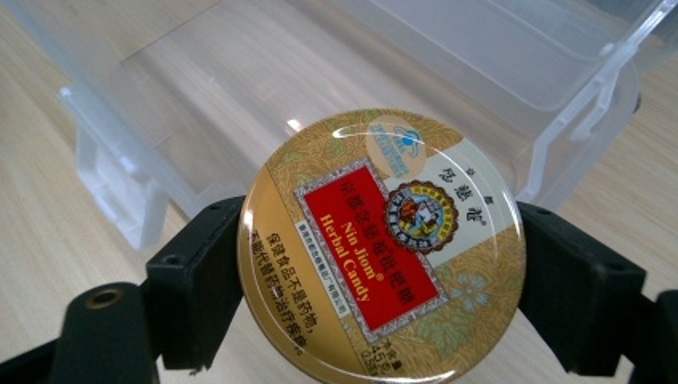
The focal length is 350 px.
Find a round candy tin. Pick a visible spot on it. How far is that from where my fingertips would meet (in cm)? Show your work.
Where the fingertips would meet: at (365, 212), depth ≈ 11.2 cm
Round candy tin: at (382, 244), depth ≈ 7.2 cm
Ahead = object depth − fingertip depth = 7.2 − 11.2 = -4.0 cm
Right of the fingertips ≈ 0.0 cm
Down from the fingertips ≈ 0.4 cm
Distance = √(ahead² + right² + down²) = √((-4.0)² + 0.0² + 0.4²) = 4.0 cm
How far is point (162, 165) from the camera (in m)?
0.146
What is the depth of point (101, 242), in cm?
23.2
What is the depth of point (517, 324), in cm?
20.9
